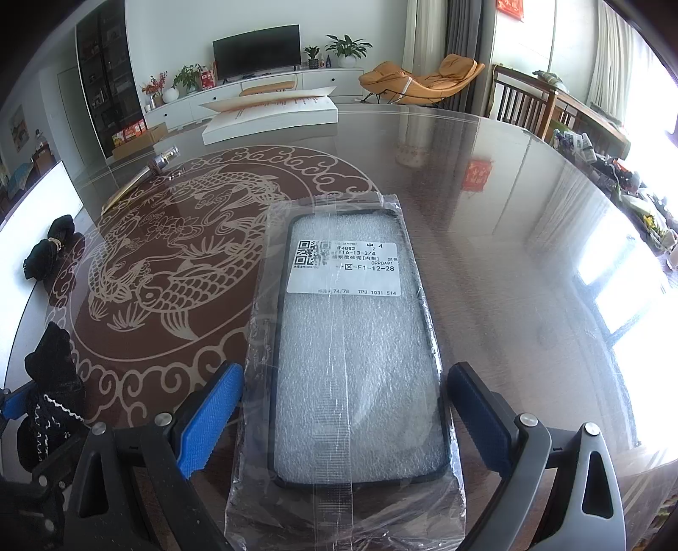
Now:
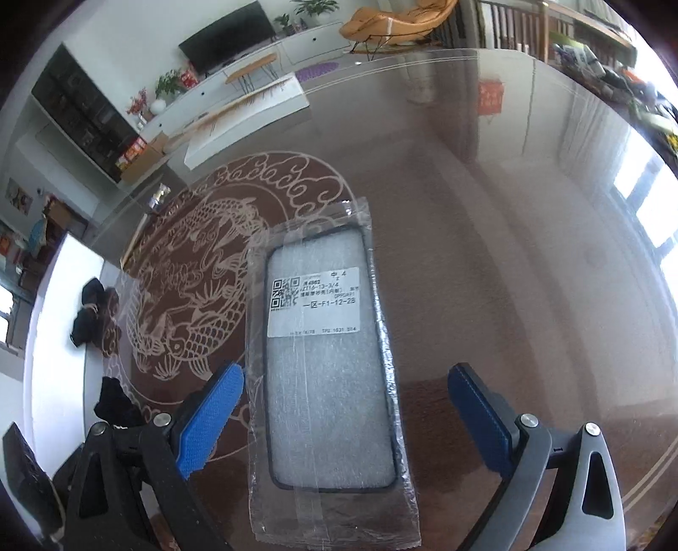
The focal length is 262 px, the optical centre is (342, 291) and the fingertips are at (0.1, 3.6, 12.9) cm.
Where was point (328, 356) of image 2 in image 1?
[365, 317]
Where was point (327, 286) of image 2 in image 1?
[363, 253]
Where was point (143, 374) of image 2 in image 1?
[94, 321]
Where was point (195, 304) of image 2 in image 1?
[186, 256]
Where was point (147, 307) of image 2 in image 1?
[122, 252]
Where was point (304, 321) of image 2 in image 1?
[336, 280]
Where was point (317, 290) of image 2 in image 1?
[352, 255]
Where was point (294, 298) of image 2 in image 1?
[324, 259]
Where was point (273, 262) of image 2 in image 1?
[298, 226]
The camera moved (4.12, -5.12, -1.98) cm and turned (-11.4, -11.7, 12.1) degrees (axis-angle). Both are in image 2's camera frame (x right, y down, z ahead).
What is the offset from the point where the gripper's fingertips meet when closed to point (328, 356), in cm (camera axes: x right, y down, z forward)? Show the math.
Match in image 1: (365, 317)
Lens distortion: small
Without the rotation = (365, 317) rotated by (11.4, 11.7, -12.1) degrees = (420, 253)
Parallax in y = 253 - 356 = -103 px
Pixels from centre = 253 - 291 = -38 px
Depth = (focal length · move down - pixels from centre · move ahead) / parallax = (262 · (-5.12) - (-38) · (-1.98)) / (-103) = (-1341.44 - 75.24) / (-103) = -1416.68 / (-103) = 13.8 cm
Right of the camera = (x - centre x) · depth / focal length = (328 - 342) · 13.8 / 262 = -0.7 cm
Down from the camera = (y - centre y) · depth / focal length = (356 - 291) · 13.8 / 262 = 3.4 cm
Offset = (right, down, depth) - fingertips = (-0.7, 3.4, 13.8) - (0.1, 3.6, 12.9) = (-0.8, -0.2, 0.9) cm
Between the fingers? maybe
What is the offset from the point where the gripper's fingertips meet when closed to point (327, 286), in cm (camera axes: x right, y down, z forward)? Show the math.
Match in image 1: (363, 253)
Lens distortion: small
Without the rotation = (363, 253) rotated by (11.4, 11.7, -12.1) degrees = (406, 185)
Parallax in y = 185 - 286 = -101 px
Pixels from centre = 185 - 291 = -106 px
Depth = (focal length · move down - pixels from centre · move ahead) / parallax = (262 · (-5.12) - (-106) · (-1.98)) / (-101) = (-1341.44 - 209.88) / (-101) = -1551.32 / (-101) = 15.4 cm
Right of the camera = (x - centre x) · depth / focal length = (327 - 342) · 15.4 / 262 = -0.9 cm
Down from the camera = (y - centre y) · depth / focal length = (286 - 291) · 15.4 / 262 = -0.3 cm
Offset = (right, down, depth) - fingertips = (-0.9, -0.3, 15.4) - (0.1, 3.6, 12.9) = (-1.0, -3.9, 2.5) cm
Between the fingers? no
